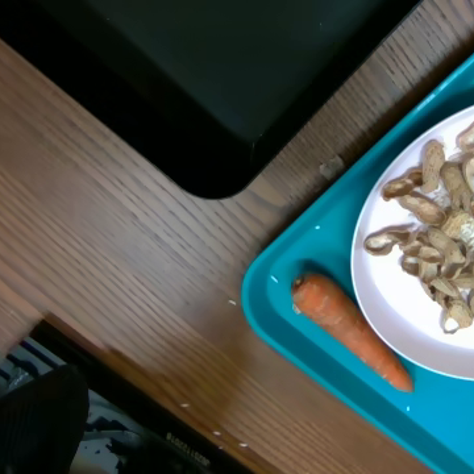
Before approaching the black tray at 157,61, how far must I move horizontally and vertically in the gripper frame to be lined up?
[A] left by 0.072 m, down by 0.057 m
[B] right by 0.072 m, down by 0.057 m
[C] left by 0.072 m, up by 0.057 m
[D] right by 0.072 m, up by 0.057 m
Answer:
[C]
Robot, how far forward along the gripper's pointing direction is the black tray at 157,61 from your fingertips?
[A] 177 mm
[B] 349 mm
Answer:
[A]
